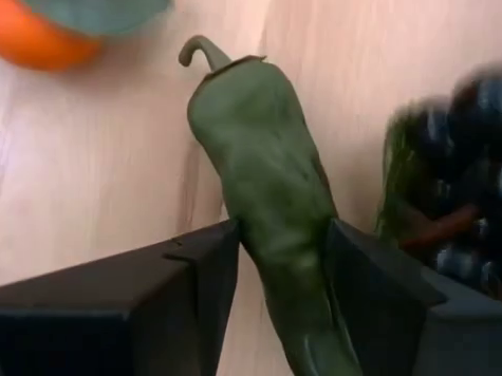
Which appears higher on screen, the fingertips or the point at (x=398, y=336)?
The fingertips.

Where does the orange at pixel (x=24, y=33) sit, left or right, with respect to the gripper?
Left.

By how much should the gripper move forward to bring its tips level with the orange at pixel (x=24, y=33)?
1.3 centimeters.

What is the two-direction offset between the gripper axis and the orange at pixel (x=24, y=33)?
7.7 centimeters to the left, 6.3 centimeters up.

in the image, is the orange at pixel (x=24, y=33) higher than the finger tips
Yes.

